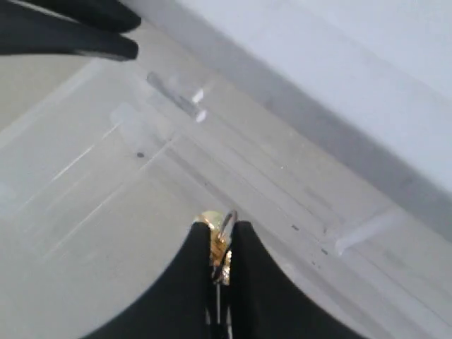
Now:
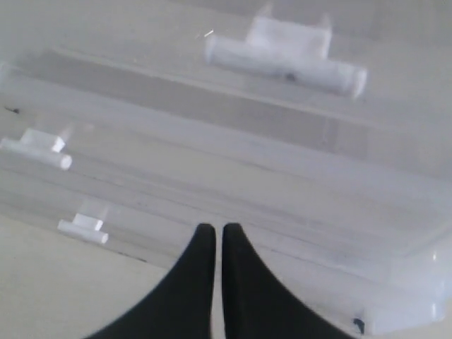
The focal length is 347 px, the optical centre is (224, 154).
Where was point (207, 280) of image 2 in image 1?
on the gripper
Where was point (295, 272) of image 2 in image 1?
out of view
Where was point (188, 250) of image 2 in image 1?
on the gripper
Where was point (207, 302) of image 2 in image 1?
on the gripper
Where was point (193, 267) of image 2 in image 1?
on the gripper
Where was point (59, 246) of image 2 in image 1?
hidden
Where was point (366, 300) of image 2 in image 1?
out of view
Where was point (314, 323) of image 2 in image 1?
on the gripper
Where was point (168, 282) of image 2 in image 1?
on the gripper
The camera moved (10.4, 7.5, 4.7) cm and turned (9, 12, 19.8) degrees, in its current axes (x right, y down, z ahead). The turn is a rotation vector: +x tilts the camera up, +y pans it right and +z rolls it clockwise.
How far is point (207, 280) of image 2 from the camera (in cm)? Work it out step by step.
In image 1: it moves with the camera, so can't triangulate
Depth by eye ≈ 8.0 cm
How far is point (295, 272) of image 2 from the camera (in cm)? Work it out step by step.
In image 1: out of view, so can't triangulate
Depth by eye ≈ 21.5 cm
